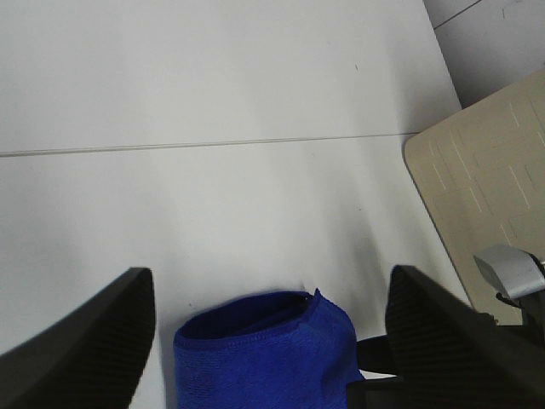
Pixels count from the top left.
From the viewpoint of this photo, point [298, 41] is 19.5 inches away.
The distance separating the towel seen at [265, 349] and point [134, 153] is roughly 6.8 inches.
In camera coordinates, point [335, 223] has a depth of 17.4 inches.
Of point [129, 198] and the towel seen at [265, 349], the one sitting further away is point [129, 198].
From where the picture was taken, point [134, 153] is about 12.8 inches away.
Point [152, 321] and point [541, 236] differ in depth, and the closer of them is point [152, 321].
